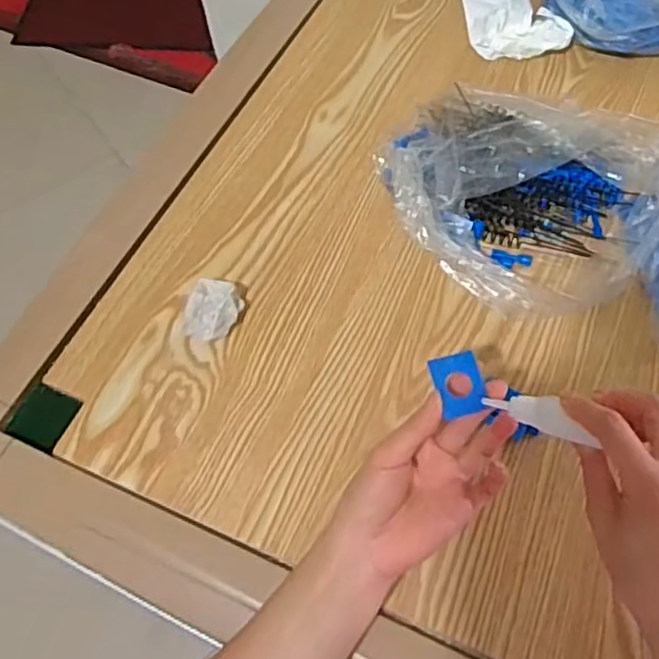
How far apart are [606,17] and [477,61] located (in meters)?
0.146

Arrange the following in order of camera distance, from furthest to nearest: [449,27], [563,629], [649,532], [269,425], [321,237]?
[449,27], [321,237], [269,425], [563,629], [649,532]

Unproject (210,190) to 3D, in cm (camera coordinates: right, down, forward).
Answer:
(-11.2, -13.5, 66.8)

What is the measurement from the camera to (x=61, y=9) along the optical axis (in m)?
1.924

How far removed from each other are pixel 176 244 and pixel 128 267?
4.4 centimetres

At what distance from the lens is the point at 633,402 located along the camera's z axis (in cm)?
40.7

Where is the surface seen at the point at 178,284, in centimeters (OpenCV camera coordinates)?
(-12.8, -4.3, 62.7)

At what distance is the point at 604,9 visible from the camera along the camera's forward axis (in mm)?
659

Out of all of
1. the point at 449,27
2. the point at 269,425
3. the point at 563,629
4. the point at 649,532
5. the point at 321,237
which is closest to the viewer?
the point at 649,532

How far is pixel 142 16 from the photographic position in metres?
1.945

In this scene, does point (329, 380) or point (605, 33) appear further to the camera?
point (605, 33)

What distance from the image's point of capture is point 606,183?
61.5 centimetres

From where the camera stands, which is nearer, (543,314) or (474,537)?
(474,537)

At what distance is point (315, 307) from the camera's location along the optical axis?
0.610m

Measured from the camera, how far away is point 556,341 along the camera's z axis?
585 millimetres

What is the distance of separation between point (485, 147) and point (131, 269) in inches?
13.19

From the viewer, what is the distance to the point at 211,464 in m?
0.568

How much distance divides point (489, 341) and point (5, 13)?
1.932 meters

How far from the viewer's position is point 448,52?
0.717 m

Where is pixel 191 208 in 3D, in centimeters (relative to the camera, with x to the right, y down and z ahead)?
(-12.7, -11.7, 66.1)

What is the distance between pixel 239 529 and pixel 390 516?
13.5cm

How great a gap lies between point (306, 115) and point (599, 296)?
1.135ft
